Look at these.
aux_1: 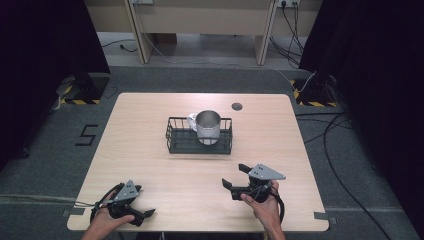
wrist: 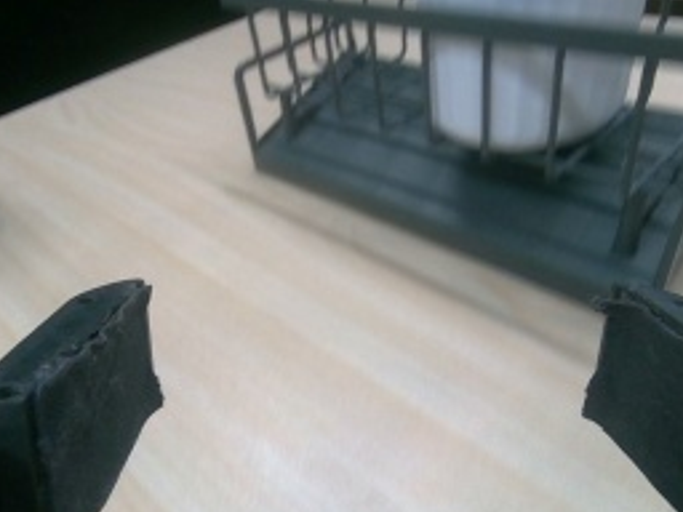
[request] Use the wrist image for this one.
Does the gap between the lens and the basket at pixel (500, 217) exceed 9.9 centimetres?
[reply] Yes
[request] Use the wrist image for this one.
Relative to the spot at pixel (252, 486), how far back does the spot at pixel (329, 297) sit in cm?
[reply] 6.7 centimetres
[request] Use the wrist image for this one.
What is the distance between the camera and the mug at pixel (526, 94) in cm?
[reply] 21.0 centimetres
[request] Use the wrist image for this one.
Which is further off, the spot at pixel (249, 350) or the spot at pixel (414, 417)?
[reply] The spot at pixel (249, 350)
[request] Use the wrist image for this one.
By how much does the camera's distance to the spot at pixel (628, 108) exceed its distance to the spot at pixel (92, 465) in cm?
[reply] 18.4 centimetres
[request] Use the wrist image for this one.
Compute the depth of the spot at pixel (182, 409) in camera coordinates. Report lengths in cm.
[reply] 21.0 centimetres
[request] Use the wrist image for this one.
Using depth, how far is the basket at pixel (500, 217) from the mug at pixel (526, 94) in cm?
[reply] 5.6 centimetres
